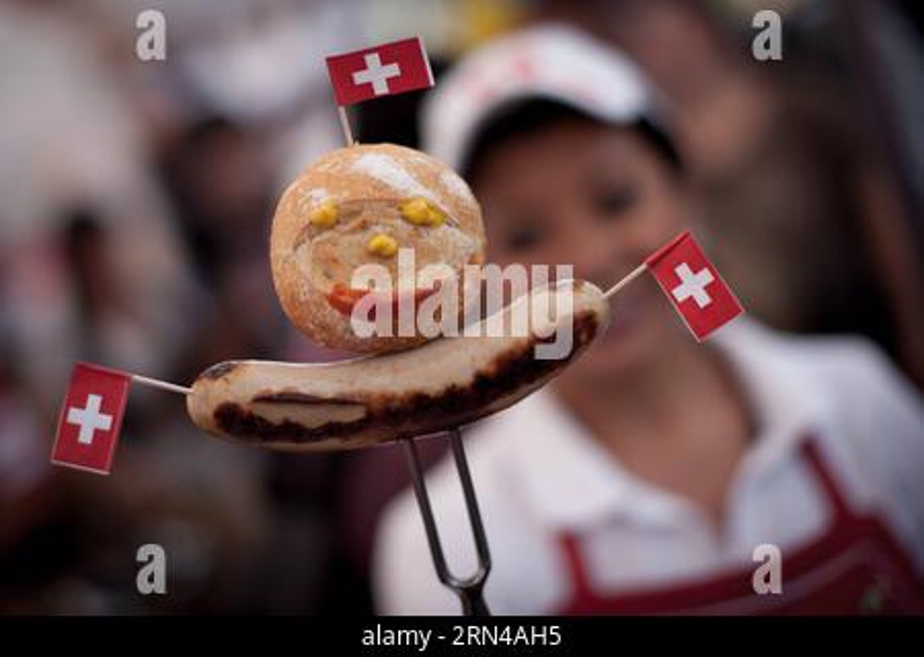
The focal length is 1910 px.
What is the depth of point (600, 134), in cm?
89.3
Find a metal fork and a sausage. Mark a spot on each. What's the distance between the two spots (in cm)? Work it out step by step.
Metal fork: at (436, 549), depth ≈ 68.0 cm
Sausage: at (393, 384), depth ≈ 64.2 cm
Gap across the image ≈ 6.1 cm
Depth gap = 68.0 - 64.2 = 3.8 cm
Distance = sqrt(gap across the image^2 + depth gap^2) = sqrt(6.1^2 + 3.8^2) = 7.2 cm
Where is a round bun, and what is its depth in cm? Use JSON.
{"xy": [368, 235], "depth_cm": 64.4}
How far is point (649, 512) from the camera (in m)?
0.92
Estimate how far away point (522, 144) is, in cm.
89.8
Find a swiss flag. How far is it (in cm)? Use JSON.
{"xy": [91, 417], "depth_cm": 67.4}
